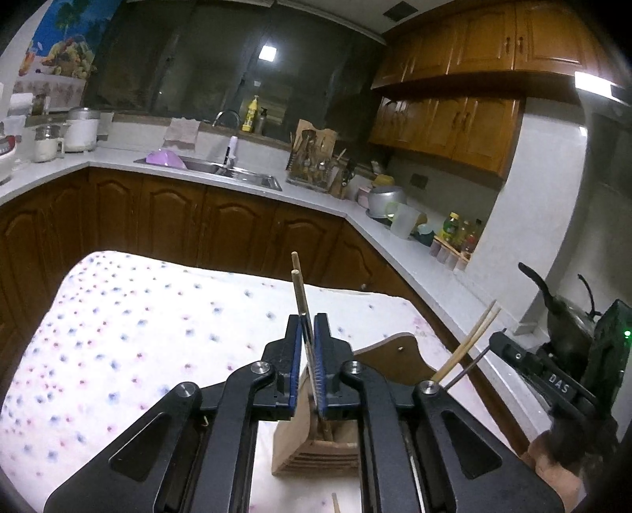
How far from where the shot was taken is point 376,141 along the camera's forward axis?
61.27 inches

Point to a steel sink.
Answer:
(236, 173)

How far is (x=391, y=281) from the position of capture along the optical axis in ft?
2.668

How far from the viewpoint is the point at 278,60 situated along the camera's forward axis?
1.354 metres

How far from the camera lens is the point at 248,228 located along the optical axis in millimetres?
1184

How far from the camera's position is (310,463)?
16.3cm

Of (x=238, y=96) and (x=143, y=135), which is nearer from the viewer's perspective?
(x=143, y=135)

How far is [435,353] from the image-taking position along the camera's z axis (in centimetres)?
45.9

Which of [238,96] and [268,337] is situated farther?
[238,96]

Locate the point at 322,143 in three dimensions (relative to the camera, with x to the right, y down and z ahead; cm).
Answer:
(11.7, -72.9, 141.6)

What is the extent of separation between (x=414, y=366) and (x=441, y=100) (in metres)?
1.371

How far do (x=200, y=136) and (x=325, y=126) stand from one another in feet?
2.972

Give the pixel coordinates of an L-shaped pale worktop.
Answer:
[316,197]

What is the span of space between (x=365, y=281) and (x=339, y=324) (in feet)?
1.776

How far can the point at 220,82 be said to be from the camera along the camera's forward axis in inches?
52.98

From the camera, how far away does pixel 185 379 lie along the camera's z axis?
0.845 feet

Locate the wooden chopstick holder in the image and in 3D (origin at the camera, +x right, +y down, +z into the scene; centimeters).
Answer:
[316, 446], at (0.9, 13.6, 13.9)

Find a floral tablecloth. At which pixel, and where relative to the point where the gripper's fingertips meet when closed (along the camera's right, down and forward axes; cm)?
[138, 336], offset (-23.8, 7.5, 14.8)

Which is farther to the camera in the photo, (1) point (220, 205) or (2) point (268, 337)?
(1) point (220, 205)

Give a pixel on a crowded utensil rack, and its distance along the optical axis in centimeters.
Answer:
(311,169), 147.0 centimeters

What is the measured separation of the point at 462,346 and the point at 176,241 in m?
1.247

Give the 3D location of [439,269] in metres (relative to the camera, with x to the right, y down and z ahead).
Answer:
(0.555, 0.041, 0.894)
